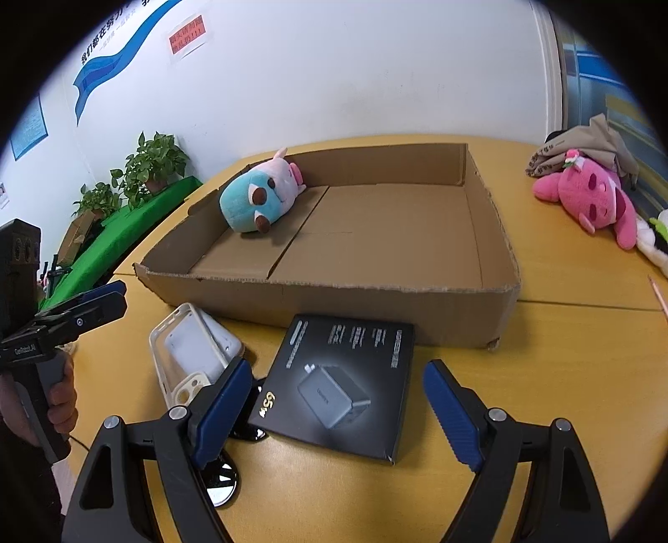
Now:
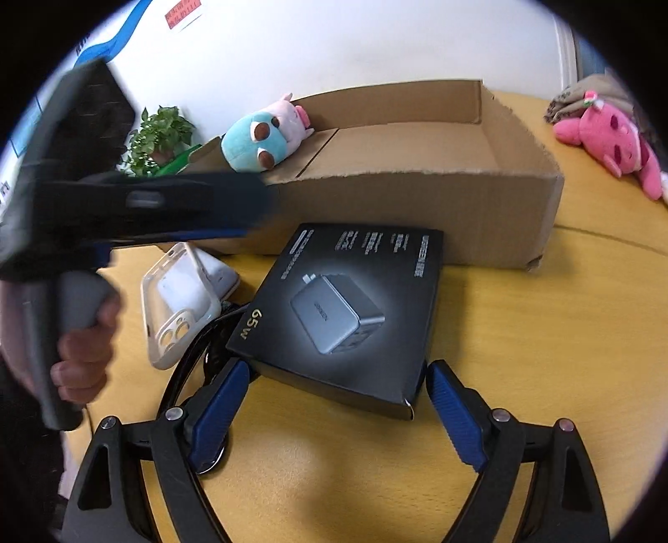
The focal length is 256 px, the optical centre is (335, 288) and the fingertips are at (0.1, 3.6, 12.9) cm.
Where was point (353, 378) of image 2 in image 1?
[350, 444]
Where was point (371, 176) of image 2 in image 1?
[359, 290]
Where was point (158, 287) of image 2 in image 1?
[166, 344]
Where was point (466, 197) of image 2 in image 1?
[435, 305]
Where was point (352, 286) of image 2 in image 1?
[344, 376]
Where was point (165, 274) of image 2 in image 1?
[172, 332]
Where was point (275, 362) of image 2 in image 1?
[290, 434]
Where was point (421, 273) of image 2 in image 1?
[396, 364]
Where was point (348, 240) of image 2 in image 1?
[338, 334]
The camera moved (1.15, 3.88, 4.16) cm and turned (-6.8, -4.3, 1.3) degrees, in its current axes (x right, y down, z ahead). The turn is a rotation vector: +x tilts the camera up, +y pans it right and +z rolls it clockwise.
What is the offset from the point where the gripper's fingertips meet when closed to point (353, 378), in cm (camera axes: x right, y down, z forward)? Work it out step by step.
Same point in image 1: (350, 444)
Lens distortion: too large to triangulate
Depth ~ 9.8 cm
Right of the camera ~ 0.7 cm
Down from the camera ~ 3.6 cm
From the fingertips = (right, down, depth) - fingertips = (0.7, 3.6, 9.8) - (0.1, 3.6, 12.9) = (0.6, 0.0, -3.1) cm
Is that point where the fingertips would close? maybe
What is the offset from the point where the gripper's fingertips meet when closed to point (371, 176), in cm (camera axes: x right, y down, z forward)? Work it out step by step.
Same point in image 1: (359, 290)
Lens distortion: too large to triangulate
Depth ~ 12.3 cm
Right of the camera ~ 1.9 cm
Down from the camera ~ -5.8 cm
From the fingertips = (right, down, depth) - fingertips = (1.9, -5.8, 12.3) - (0.1, 3.6, 12.9) = (1.8, -9.4, -0.6) cm
Is that point where the fingertips would close? no
